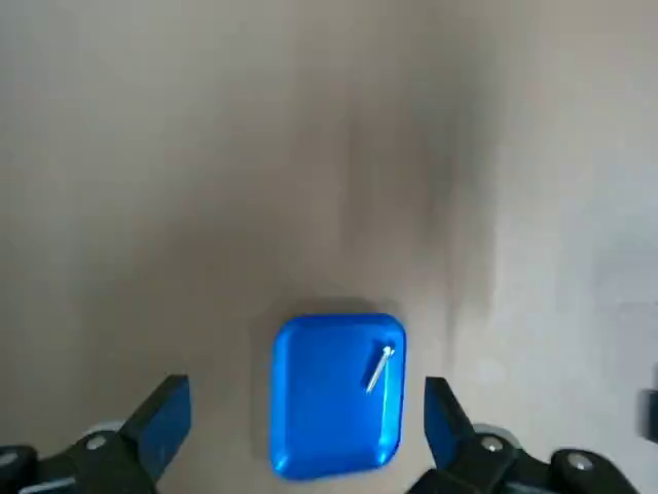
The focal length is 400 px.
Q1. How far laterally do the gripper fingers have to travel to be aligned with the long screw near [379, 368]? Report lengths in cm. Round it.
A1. right: 4 centimetres

